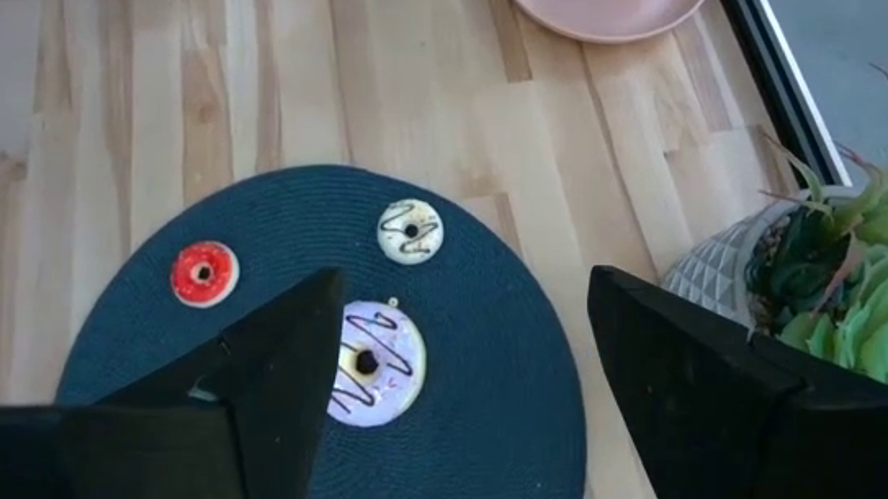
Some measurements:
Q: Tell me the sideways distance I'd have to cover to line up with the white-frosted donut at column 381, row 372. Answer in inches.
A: Best guess: 1.6 in left.
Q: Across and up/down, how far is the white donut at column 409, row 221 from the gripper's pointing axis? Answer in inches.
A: Move the gripper 0.9 in left and 3.8 in down.
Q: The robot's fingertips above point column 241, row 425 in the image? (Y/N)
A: Y.
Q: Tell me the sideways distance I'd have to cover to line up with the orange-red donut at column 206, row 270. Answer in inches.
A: Best guess: 6.9 in left.
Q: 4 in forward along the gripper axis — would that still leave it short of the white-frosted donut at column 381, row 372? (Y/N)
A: Y
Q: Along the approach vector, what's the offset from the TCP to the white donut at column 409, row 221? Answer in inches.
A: 10.9 in in the pointing direction.
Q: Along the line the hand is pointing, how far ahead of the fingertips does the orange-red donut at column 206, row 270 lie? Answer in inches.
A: 10.3 in in the pointing direction.
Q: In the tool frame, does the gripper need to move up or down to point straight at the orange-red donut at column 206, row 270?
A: Move down.
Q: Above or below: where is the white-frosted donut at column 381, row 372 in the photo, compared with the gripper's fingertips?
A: In the photo, the white-frosted donut at column 381, row 372 is below the gripper's fingertips.
